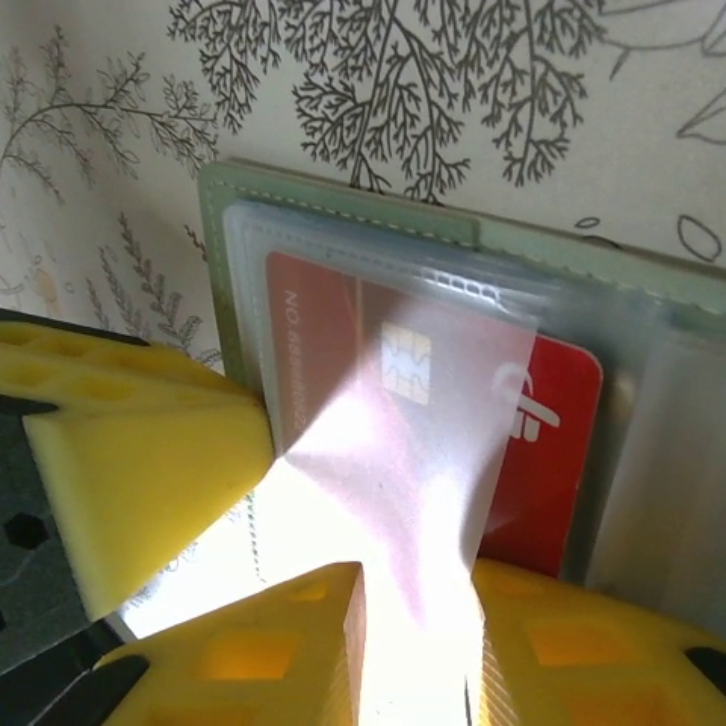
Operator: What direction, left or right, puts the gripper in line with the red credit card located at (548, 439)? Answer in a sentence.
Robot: The side of the gripper that the red credit card located at (548, 439) is on is the right.
